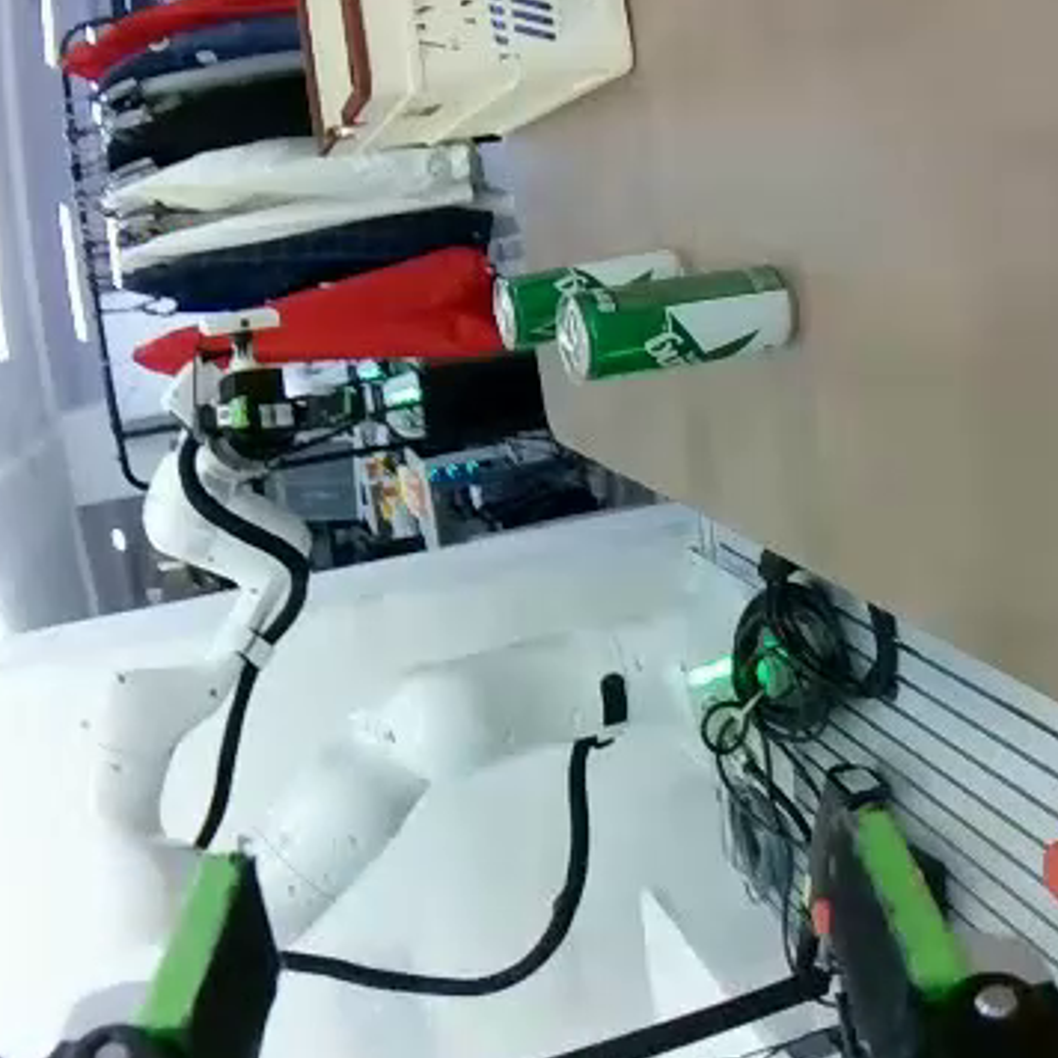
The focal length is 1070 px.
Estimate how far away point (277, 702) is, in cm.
206.8
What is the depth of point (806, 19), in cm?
52.0
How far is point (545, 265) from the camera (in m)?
1.064
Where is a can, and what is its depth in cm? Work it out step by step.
Pixel: (714, 313)
Endpoints: (561, 340), (792, 302)
Span in pixels = sqrt((792 - 561)^2 + (340 - 302)^2) = 234 px
Physical span ≈ 13.8 cm
Depth = focal length * physical span / span in pixels = 1070 * 13.8 / 234 = 63.1 cm
